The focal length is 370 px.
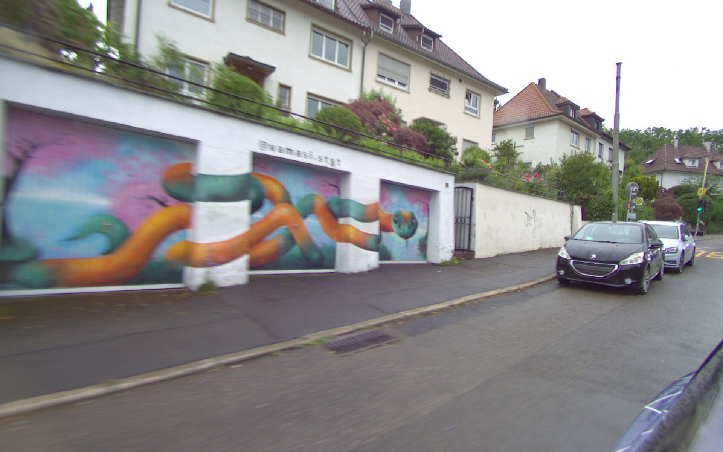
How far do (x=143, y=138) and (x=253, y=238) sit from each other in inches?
95.1

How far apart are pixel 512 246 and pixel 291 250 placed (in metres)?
8.63

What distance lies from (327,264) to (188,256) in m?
2.95

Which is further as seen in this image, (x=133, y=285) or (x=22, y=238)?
(x=133, y=285)

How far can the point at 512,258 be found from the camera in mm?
11339

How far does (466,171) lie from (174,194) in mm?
9166

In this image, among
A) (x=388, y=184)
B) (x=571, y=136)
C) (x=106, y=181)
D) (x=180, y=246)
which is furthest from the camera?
(x=571, y=136)

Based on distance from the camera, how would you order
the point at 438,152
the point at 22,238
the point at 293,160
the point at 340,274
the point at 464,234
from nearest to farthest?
1. the point at 22,238
2. the point at 293,160
3. the point at 340,274
4. the point at 464,234
5. the point at 438,152

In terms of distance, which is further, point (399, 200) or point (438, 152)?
point (438, 152)

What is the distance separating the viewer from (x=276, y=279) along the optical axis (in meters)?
6.87

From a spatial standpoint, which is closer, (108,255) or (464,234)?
(108,255)

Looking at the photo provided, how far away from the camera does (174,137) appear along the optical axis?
6.13 m

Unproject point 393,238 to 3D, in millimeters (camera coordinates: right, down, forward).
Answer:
(942, 429, 9598)

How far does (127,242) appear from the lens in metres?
5.73

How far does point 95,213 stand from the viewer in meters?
5.46

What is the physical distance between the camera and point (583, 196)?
22.8 meters

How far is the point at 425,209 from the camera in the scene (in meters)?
10.5

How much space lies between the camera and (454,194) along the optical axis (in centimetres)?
1240

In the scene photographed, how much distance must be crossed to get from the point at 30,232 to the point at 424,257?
8.36 meters

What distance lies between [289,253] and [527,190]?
456 inches

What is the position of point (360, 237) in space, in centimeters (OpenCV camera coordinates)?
(8, 34, 831)

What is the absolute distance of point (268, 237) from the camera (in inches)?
288

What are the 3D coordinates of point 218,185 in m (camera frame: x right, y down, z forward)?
(-2.31, -0.58, 6.26)
